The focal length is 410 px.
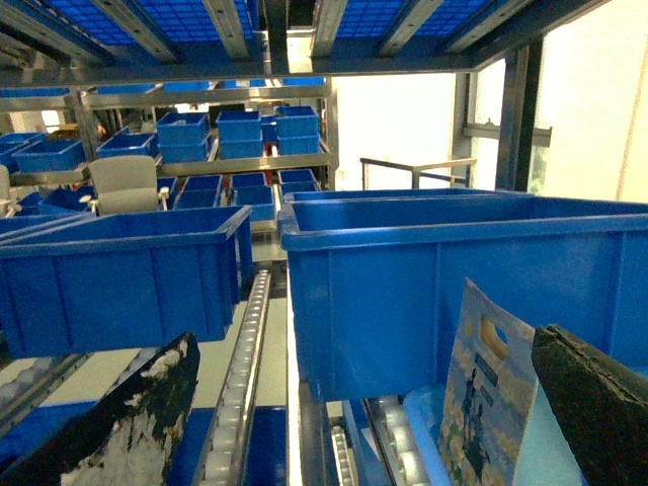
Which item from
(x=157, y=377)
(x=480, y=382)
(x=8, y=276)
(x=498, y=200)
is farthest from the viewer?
(x=498, y=200)

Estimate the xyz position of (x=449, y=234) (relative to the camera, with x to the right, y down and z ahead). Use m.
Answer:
(0.103, -0.016, 0.363)

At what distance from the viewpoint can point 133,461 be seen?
0.073m

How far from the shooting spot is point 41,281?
565 millimetres

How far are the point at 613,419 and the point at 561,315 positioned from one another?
0.377 metres

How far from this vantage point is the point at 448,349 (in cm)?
39.7

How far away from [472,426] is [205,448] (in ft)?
0.850

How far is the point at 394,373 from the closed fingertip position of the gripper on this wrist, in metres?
0.316

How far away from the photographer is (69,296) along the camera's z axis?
0.575m

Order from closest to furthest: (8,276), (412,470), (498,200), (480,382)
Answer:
(480,382) → (412,470) → (8,276) → (498,200)

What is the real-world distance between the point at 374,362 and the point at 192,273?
325mm

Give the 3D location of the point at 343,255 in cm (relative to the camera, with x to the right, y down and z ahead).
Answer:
(0.9, 0.3, 36.1)

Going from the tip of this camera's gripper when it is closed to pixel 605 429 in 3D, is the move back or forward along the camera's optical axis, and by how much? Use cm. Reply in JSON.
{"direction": "back", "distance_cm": 2.2}

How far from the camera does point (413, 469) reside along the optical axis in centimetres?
33.5

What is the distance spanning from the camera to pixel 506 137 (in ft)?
2.899

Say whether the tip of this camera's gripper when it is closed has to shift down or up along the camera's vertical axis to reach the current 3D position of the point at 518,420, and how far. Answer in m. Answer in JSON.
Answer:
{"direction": "down", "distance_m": 0.072}

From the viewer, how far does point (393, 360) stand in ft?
1.292

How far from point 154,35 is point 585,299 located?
761mm

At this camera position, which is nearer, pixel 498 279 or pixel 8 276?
pixel 498 279

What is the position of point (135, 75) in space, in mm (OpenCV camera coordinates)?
(-416, -372, 851)

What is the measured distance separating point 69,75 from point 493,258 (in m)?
0.904

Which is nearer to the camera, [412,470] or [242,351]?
[412,470]

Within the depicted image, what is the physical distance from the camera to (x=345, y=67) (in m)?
0.892

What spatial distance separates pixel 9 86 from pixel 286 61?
0.569 meters

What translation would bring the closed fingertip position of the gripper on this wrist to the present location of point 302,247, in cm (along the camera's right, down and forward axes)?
(-3.5, -2.6, 24.7)

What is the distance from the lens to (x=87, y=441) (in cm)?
6.5

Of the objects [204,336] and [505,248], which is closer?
[505,248]
